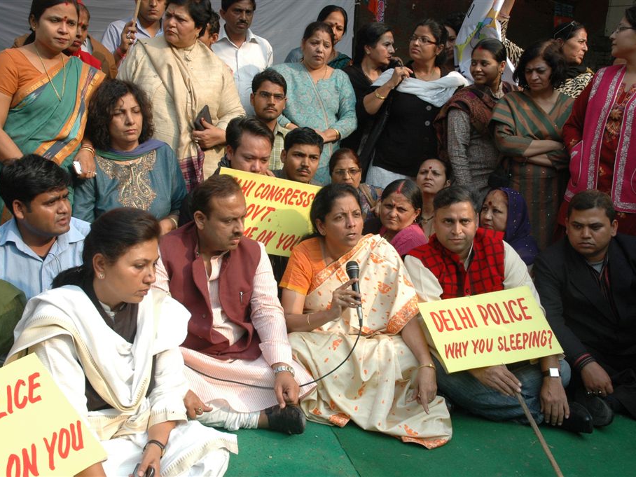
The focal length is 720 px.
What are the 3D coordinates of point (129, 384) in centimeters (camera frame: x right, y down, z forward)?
(-80, 62, 304)

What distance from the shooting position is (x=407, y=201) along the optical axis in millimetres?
4793

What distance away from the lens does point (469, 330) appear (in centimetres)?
387

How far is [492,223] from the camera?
16.5 feet

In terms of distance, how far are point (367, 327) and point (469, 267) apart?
0.72 meters

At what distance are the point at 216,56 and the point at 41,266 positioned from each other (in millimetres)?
2490

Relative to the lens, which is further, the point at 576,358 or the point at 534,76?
the point at 534,76

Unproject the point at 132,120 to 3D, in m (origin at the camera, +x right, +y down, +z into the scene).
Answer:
(-1.16, -0.74, 4.45)

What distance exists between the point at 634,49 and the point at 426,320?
8.28 feet

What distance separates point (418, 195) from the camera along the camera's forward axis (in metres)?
4.86

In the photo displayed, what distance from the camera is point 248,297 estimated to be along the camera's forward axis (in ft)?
12.9

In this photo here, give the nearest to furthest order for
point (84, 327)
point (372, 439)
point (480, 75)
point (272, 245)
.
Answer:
point (84, 327)
point (372, 439)
point (272, 245)
point (480, 75)

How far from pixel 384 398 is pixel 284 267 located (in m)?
1.34

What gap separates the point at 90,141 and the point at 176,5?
122cm

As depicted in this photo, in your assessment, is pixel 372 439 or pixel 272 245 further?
pixel 272 245

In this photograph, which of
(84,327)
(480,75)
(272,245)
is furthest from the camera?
(480,75)

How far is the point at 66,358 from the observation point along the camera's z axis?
2881 mm

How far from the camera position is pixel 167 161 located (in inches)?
183

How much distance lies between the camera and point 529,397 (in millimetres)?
4069

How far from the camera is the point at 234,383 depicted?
149 inches

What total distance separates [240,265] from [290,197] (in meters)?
0.93

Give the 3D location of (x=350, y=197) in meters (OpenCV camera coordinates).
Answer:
(0.19, -0.24, 4.16)

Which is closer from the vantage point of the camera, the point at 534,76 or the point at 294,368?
the point at 294,368
